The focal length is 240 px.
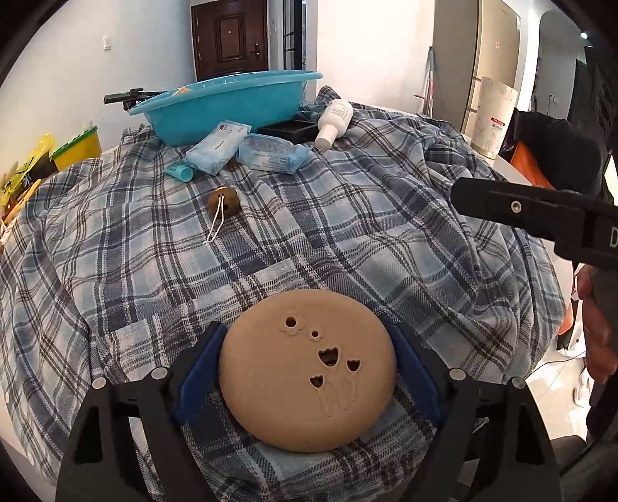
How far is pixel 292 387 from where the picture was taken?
86 millimetres

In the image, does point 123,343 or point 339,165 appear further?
point 339,165

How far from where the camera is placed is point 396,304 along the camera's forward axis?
0.129 m

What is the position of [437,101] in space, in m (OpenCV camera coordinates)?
(1.011, -1.260, 1.355)

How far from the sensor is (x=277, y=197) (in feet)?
0.622

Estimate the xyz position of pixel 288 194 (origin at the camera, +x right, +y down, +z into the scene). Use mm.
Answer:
(-18, -60, 208)

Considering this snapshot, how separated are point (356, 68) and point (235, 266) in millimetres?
1771

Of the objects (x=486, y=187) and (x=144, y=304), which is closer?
(x=486, y=187)

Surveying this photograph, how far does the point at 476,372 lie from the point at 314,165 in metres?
0.231

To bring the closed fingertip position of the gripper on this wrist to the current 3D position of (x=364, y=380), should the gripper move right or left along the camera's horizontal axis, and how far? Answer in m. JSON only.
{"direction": "right", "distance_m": 0.023}

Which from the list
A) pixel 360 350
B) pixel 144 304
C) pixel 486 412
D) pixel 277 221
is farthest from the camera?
pixel 277 221

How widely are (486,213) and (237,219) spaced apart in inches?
6.74

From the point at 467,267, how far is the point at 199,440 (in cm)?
17.8

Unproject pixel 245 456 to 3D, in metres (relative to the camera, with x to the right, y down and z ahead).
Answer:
(-0.027, 0.084, 0.073)

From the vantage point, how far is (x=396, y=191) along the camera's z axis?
20.3 centimetres

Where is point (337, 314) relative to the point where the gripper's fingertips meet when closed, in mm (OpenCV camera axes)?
(14, -10, -22)

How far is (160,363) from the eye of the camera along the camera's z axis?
10.0 cm

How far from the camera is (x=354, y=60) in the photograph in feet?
3.873

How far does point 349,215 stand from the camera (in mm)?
187

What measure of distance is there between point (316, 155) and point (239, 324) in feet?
0.753

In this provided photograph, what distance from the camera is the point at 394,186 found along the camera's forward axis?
20.6cm

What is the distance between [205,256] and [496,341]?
199 mm

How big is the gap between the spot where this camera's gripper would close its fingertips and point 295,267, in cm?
3.7

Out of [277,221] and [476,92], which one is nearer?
[277,221]

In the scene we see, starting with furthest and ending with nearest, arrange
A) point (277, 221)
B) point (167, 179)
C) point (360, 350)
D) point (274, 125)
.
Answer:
point (274, 125) > point (167, 179) > point (277, 221) > point (360, 350)

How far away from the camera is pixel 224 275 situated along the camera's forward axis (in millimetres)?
147

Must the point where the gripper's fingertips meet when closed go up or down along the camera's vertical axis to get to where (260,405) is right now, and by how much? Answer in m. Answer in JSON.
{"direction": "down", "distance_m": 0.023}
